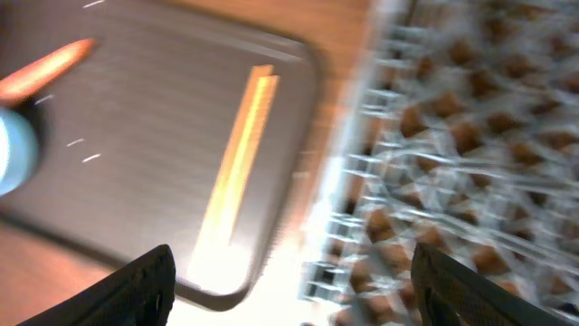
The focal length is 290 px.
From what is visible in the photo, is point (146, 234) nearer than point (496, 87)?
No

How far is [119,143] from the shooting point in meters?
0.34

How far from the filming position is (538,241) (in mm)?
273

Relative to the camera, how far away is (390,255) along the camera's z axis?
0.30 m

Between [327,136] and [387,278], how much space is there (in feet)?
0.52

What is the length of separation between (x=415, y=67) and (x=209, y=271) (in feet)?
0.99

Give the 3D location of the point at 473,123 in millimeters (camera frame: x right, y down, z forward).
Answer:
(181, -37, 282)

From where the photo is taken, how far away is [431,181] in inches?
11.14

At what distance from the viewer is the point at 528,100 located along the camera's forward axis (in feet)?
0.91

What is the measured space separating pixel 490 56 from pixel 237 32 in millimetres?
255

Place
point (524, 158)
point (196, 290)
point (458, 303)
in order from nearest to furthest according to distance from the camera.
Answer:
point (458, 303), point (524, 158), point (196, 290)

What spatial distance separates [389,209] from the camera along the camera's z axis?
295 millimetres

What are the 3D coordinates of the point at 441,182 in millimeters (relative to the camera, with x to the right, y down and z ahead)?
(149, 20, 282)

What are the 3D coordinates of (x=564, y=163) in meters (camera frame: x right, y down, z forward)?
(0.258, 0.002, 0.270)

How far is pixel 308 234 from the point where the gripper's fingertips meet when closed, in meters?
0.22

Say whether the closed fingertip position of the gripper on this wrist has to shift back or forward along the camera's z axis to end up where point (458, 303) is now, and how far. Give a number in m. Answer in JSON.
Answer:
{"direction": "back", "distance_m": 0.023}

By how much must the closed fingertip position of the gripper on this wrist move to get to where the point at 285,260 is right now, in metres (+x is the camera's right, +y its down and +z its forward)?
(-0.001, 0.070, 0.217)

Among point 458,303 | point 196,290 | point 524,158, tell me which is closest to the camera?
point 458,303

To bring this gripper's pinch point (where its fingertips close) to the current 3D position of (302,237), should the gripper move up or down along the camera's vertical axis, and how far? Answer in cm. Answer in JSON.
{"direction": "down", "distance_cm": 4.5}

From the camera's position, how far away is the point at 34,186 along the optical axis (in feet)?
1.15

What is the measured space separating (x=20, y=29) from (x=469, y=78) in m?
0.51

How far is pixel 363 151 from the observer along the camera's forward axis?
29.3 centimetres

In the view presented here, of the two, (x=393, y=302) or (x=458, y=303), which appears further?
(x=393, y=302)

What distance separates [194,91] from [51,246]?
25.8 cm

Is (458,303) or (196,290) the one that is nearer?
(458,303)

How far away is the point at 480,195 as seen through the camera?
0.915ft

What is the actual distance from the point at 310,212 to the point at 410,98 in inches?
5.96
